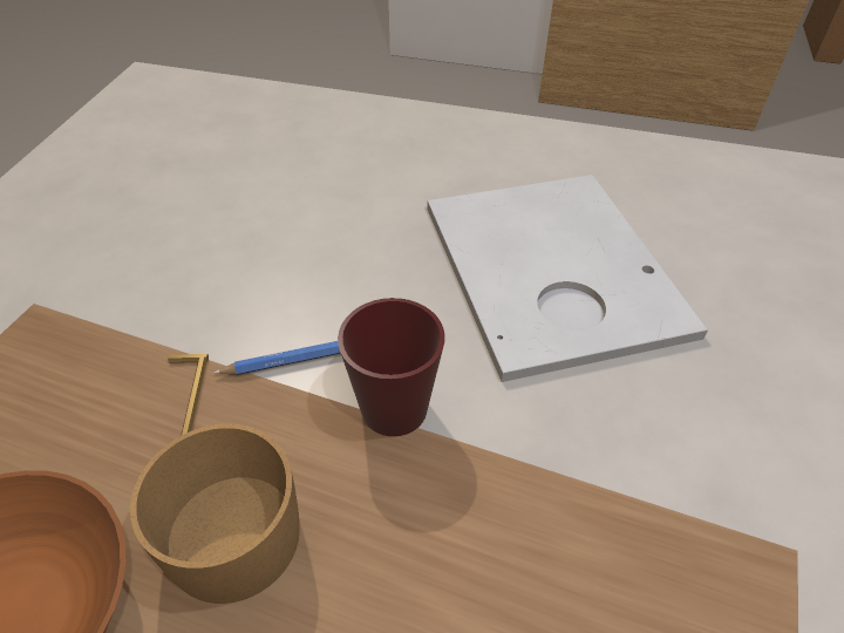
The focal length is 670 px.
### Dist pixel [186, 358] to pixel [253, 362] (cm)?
5.3

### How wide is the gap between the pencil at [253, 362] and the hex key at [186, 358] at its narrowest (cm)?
0.8

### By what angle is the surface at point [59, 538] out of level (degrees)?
36

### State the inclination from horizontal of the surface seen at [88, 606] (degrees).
34

